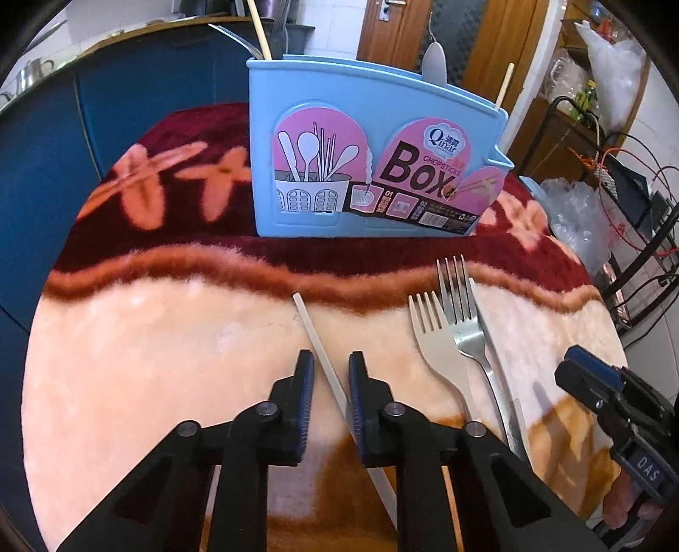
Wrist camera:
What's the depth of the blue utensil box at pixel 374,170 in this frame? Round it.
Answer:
5 inches
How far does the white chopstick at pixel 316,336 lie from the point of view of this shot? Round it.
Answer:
5 inches
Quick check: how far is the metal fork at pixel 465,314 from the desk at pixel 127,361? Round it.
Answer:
8 inches
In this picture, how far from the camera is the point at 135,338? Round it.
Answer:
4 inches
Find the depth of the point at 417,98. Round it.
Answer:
4 inches
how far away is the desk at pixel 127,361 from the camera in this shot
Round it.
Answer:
4 inches
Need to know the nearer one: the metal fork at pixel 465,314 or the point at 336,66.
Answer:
the point at 336,66
